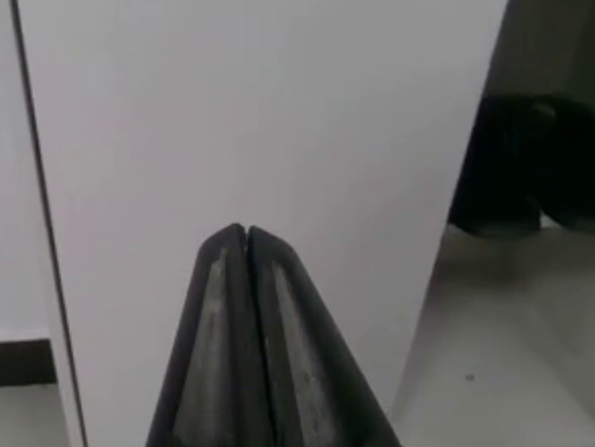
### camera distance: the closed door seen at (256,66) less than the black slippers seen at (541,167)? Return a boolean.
True

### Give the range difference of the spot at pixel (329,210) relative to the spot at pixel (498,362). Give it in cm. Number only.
-25.9

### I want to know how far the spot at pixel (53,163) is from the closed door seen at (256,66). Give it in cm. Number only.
11.5

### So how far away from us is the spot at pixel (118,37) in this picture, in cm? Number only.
31.0

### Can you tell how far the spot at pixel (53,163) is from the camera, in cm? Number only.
33.5

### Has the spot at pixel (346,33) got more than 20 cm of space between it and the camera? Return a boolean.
True

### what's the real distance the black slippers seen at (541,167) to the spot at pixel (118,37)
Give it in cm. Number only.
35.6

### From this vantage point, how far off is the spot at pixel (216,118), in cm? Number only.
34.6

